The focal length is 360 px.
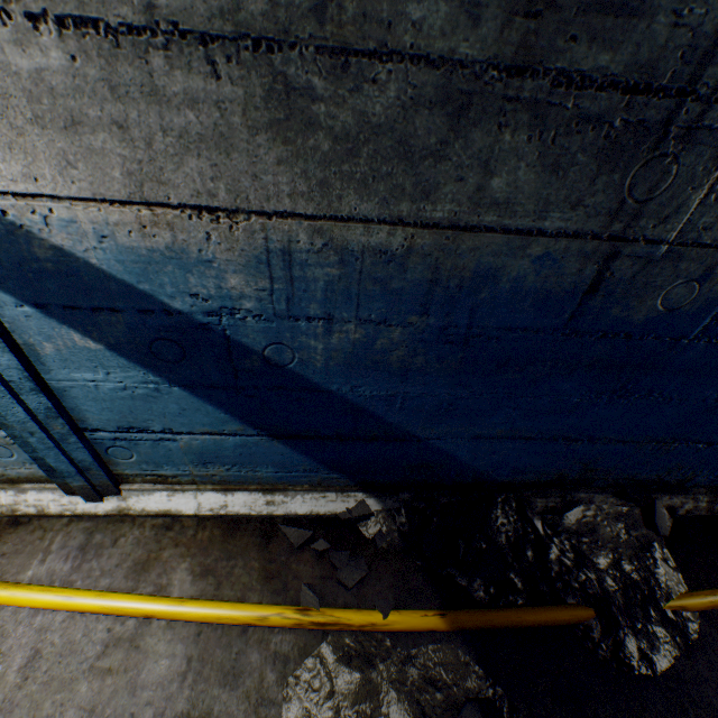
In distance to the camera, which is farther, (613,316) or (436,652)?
(436,652)

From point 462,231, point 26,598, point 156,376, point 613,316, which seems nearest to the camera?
point 462,231

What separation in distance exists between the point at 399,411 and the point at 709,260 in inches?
43.3

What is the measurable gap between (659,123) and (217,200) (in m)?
1.05

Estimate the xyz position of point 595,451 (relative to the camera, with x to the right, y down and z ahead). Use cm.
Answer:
(117, 46, 178)

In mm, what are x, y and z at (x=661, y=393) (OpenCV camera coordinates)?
(1251, 142, 1485)

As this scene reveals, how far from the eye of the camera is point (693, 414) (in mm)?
1597

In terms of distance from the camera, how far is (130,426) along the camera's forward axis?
1506 mm

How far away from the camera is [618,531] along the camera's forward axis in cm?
194

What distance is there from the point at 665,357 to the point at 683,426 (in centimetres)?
57

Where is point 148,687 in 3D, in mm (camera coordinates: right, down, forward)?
(-828, 1292, 1413)

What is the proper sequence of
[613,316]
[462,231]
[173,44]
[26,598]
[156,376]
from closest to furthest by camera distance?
1. [173,44]
2. [462,231]
3. [613,316]
4. [156,376]
5. [26,598]

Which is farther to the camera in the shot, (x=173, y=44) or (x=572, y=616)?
(x=572, y=616)

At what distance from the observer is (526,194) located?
917 millimetres

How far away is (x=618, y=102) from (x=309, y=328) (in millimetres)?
954

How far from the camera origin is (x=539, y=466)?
6.09 ft

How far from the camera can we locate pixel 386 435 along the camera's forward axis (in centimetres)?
162

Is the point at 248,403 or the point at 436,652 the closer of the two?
the point at 248,403

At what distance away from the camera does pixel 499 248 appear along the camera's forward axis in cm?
102

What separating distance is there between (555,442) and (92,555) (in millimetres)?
2284

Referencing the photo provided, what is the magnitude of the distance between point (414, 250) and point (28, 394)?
4.73 ft

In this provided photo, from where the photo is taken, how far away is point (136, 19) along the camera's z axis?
0.67 metres

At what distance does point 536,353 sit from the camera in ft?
4.28
